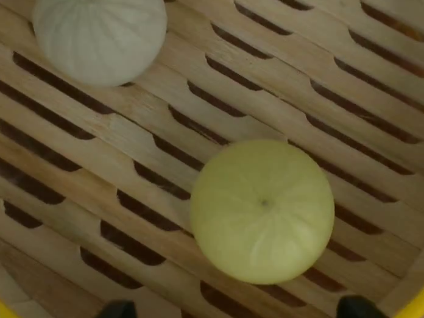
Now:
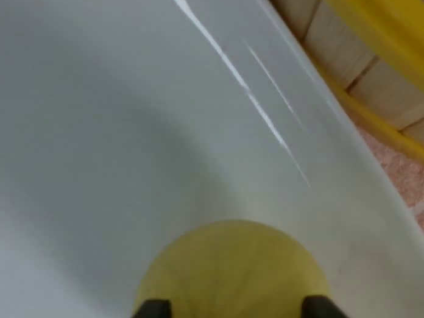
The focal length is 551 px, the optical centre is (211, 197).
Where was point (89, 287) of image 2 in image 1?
out of view
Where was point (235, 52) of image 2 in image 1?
out of view
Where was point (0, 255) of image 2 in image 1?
out of view
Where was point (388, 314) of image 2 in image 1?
out of view
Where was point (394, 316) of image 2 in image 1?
out of view
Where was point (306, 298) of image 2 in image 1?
on the gripper
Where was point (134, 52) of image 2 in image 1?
out of view
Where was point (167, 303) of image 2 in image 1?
on the gripper
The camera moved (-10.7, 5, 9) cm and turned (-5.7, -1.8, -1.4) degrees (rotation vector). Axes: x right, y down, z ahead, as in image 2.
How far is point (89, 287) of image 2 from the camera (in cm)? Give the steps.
In image 1: out of view, so can't triangulate
Estimated depth ~ 17.5 cm
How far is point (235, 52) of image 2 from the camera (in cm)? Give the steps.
In image 1: out of view, so can't triangulate
Estimated depth ~ 16.5 cm
